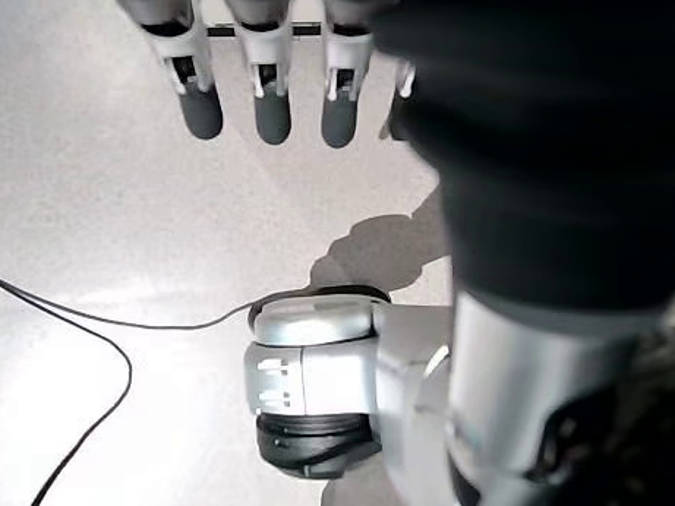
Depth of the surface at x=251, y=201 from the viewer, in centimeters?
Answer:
65.2 centimeters
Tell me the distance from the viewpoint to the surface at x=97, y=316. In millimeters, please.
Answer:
580 millimeters
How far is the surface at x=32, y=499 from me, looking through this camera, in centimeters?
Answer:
51.6 centimeters
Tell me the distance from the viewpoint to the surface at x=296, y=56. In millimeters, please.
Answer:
711 millimeters
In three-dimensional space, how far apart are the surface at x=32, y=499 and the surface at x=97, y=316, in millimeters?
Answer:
235 millimeters
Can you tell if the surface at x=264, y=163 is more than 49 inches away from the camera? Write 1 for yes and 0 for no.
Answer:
0
